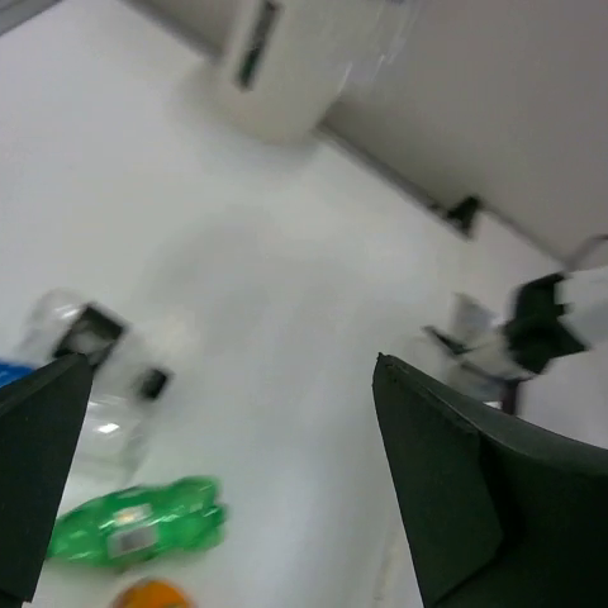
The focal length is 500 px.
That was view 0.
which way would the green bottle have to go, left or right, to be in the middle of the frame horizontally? Right.
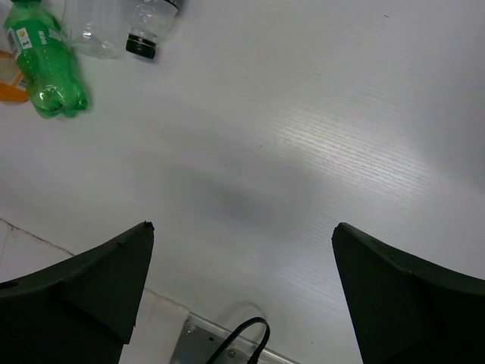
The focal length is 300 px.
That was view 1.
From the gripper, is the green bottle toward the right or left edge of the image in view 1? Left.
